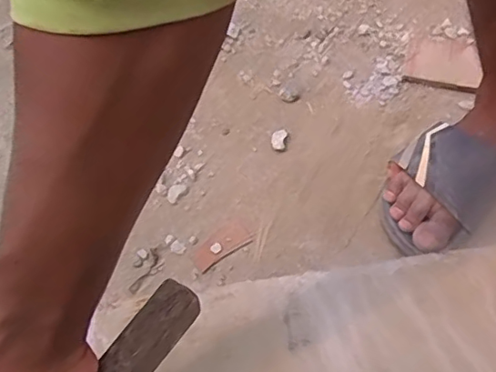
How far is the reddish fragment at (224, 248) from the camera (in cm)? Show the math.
Edges: (193, 264), (247, 228)
Physical span ≈ 7.4 cm
Span in pixels = √((247 − 193)² + (264 − 228)²) = 65 px
Focal length ≈ 540 px
Depth = focal length × physical span / span in pixels = 540 × 7.4 / 65 = 61.5 cm
